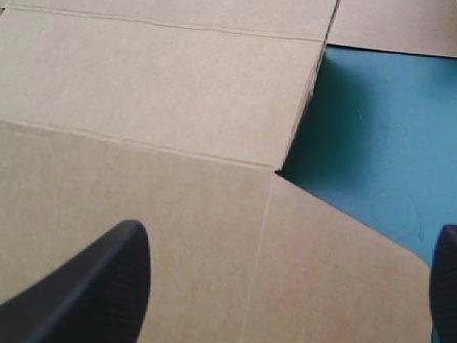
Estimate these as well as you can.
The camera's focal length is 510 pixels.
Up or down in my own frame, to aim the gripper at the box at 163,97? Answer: Down.
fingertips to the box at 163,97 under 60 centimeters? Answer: Yes.
